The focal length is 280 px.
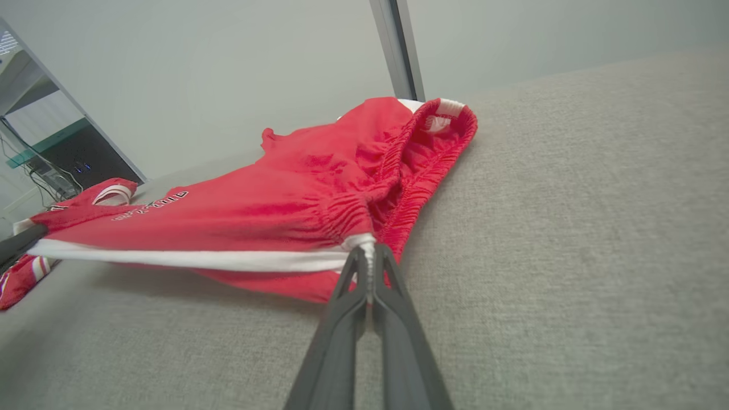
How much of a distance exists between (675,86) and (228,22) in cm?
76.6

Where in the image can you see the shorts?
[319,199]

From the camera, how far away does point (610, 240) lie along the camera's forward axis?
0.130 metres

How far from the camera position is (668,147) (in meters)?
0.158

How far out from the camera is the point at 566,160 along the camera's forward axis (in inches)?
6.99

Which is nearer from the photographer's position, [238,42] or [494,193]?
[494,193]

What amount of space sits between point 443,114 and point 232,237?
172 mm

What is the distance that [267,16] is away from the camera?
23.37 inches

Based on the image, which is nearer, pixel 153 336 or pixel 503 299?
pixel 503 299

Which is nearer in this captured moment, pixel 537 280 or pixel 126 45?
pixel 537 280

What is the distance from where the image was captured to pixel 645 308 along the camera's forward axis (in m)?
0.106

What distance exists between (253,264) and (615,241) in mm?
178

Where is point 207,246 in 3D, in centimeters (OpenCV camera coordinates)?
(-9.3, 1.1, 16.7)

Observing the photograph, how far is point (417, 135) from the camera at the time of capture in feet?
0.697

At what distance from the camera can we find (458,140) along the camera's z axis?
213mm

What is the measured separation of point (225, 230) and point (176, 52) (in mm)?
782

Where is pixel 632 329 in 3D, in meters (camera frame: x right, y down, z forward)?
(0.103, 0.039, 0.103)

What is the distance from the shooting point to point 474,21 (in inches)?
20.73
